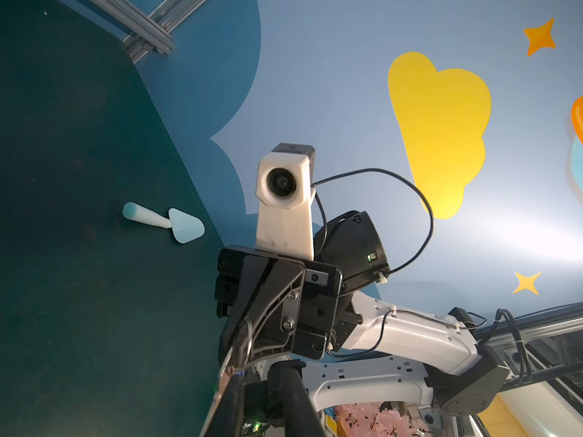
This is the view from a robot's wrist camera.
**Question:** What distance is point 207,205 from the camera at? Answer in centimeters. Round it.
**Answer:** 65 centimeters

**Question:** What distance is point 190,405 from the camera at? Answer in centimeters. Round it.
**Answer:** 34 centimeters

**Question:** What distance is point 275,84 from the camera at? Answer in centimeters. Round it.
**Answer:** 61 centimeters

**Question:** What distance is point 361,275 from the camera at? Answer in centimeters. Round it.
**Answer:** 26 centimeters

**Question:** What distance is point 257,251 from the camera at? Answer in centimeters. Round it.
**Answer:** 19 centimeters

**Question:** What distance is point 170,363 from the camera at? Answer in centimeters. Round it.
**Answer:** 34 centimeters

